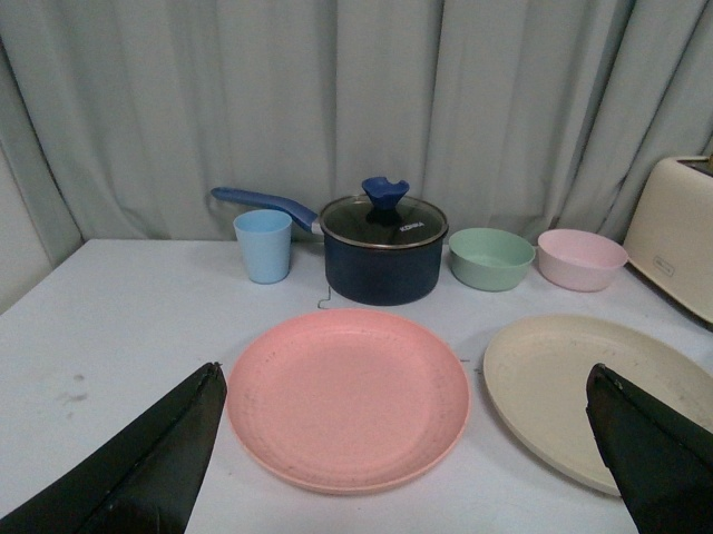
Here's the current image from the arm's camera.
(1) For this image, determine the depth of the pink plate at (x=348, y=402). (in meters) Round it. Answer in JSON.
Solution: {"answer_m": 0.43}
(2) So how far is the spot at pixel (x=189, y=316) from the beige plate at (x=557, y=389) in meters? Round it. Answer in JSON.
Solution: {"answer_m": 0.43}
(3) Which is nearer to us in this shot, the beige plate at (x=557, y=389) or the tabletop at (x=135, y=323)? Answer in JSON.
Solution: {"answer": "beige plate"}
